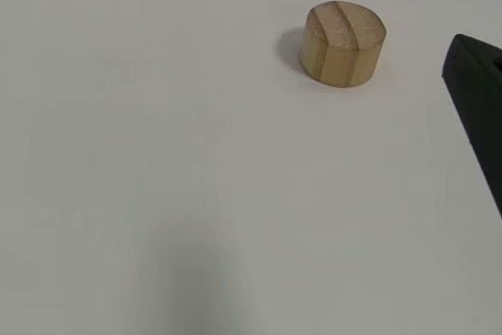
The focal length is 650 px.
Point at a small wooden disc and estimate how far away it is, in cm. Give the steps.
Pixel: (345, 30)
Opposite edges: (333, 85), (351, 3)
Size in pixels = sqrt((351 - 333)**2 + (85 - 3)**2) = 84 px
Actual size ~ 3.5 cm
Distance = focal length * actual size / size in pixels = 650 * 3.5 / 84 = 27.1 cm
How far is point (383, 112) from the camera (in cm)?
25.4
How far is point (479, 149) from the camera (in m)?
0.11
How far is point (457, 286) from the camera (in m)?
0.20
